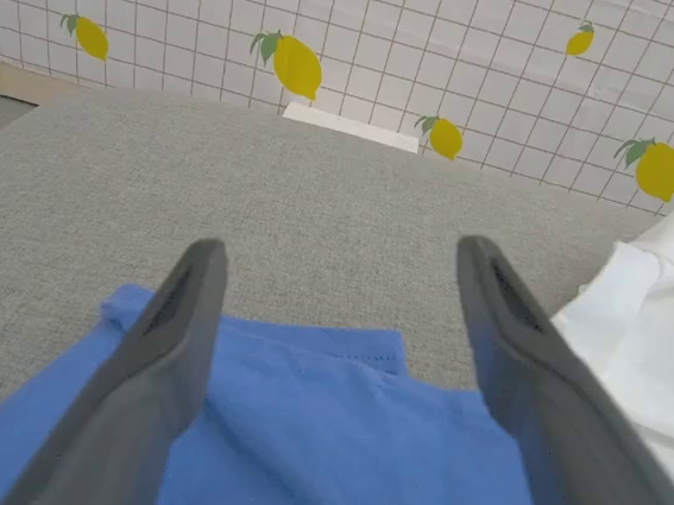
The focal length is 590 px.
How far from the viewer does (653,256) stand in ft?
0.899

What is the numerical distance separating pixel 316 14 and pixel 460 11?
21.0cm

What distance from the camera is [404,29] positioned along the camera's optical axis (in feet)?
2.790

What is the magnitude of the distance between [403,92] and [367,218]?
61.2cm

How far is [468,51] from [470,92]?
63 mm

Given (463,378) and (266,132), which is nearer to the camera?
(463,378)

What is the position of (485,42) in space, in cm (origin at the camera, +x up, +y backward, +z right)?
(30.9, -84.5, 21.7)

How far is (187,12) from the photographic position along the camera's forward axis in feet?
2.889

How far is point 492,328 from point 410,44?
32.60 inches

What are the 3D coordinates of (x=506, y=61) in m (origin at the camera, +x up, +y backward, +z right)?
(0.284, -0.856, 0.251)

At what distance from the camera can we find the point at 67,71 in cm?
97.3

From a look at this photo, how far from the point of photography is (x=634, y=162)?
92.2cm

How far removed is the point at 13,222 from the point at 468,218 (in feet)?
0.846

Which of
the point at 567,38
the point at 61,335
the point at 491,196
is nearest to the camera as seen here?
the point at 61,335

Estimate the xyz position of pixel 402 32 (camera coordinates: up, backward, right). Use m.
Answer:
(0.328, -0.853, 0.097)

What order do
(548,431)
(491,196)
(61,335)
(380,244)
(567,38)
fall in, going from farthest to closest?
(567,38)
(491,196)
(380,244)
(61,335)
(548,431)

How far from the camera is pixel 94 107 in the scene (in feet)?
1.254

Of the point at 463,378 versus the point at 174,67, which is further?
the point at 174,67

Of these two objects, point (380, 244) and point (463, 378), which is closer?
point (463, 378)

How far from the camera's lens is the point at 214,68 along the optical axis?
3.049 ft

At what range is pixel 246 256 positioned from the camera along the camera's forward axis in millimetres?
296

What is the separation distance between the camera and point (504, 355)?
0.332ft

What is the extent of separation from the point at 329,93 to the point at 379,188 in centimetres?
59.1
